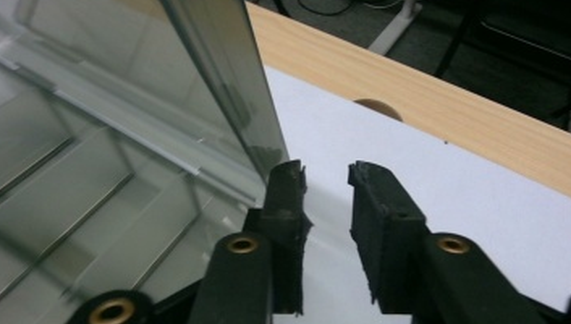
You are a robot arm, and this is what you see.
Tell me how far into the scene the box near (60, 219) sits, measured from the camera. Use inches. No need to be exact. Maybe 7 in.
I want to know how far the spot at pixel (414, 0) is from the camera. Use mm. Its depth is about 1422 mm.
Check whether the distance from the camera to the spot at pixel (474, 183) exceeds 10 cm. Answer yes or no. yes
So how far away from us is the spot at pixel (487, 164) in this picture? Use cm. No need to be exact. I'd estimate 22 cm.
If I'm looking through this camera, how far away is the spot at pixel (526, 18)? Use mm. 796 mm.
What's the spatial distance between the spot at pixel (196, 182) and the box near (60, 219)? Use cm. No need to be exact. That's roughly 7 cm.
